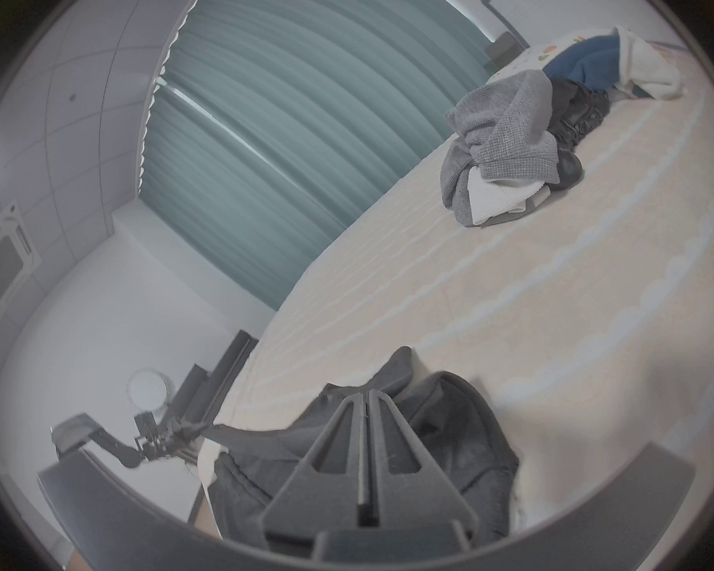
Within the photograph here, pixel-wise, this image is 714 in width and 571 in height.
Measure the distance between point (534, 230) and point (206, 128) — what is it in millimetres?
2170

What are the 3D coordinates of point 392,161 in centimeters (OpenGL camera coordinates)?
(23.0, 82.1, -121.6)

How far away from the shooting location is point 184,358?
1.72 meters

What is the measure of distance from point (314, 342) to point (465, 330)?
0.35 m

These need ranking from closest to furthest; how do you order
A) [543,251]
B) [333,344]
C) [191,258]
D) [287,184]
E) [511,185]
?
1. [543,251]
2. [511,185]
3. [333,344]
4. [287,184]
5. [191,258]

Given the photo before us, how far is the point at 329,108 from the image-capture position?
106.0 centimetres

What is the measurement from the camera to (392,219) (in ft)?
1.95

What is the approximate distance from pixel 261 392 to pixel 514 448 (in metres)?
0.61

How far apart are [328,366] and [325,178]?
140.2cm

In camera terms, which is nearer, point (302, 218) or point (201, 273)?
point (302, 218)

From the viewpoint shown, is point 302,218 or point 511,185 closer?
point 511,185

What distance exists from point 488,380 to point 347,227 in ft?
5.16

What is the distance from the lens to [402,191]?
76.1cm

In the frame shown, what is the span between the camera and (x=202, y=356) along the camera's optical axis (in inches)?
73.32

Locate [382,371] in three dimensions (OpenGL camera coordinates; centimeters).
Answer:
(2.6, -8.6, -19.4)

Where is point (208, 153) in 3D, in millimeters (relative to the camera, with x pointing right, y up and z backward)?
(-1295, 1149, -1345)

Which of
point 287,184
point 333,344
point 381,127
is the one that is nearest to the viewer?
point 333,344

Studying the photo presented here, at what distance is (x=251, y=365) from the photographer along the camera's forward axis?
877mm

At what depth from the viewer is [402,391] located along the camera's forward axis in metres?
0.17

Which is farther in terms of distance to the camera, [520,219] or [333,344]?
[333,344]

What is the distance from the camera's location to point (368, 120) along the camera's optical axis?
42.42 inches

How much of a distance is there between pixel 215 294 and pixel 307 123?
207.4cm

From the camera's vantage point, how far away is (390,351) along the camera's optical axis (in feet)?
0.74
